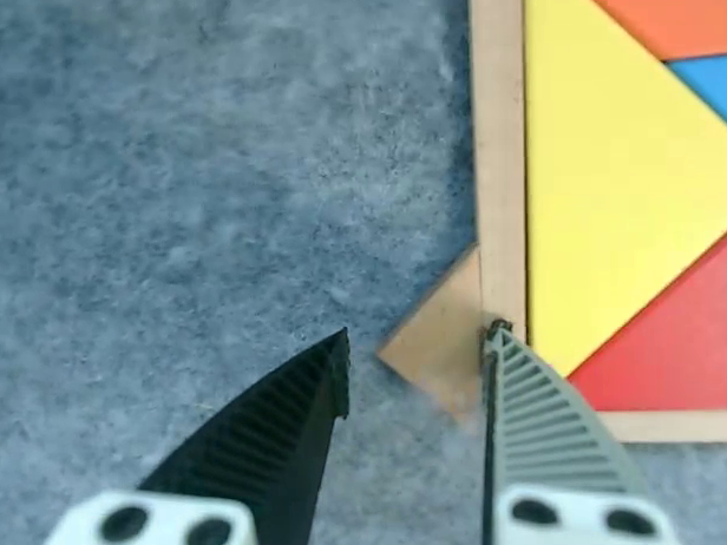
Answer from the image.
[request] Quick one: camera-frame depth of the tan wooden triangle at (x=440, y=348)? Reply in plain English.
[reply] Maybe 4.9 inches.
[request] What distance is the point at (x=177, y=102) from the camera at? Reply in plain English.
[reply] Estimated at 4.7 inches.
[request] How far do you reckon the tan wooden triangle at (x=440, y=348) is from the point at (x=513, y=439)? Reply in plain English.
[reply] roughly 1.5 inches
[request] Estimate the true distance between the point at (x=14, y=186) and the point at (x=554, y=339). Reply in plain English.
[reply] My estimate is 5.2 inches.
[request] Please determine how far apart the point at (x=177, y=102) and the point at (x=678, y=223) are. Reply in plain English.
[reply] That's roughly 4.3 inches.
